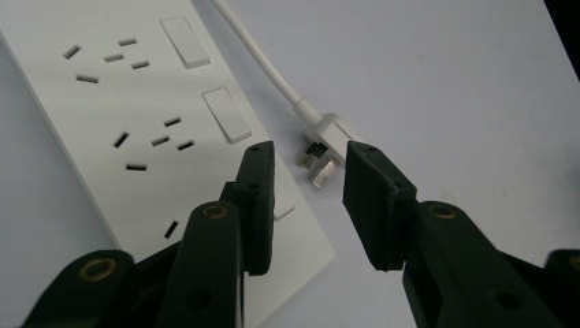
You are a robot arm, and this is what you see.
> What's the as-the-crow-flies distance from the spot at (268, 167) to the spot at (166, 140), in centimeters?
About 6.7 centimeters apart.
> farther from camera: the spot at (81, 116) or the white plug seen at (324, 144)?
It's the white plug seen at (324, 144).
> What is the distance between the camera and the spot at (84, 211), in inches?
5.3 inches.
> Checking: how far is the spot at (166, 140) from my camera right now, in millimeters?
137 millimeters or so.
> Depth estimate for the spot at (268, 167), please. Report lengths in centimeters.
About 9.5 centimeters.
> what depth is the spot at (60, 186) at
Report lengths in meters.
I'd estimate 0.133 meters.
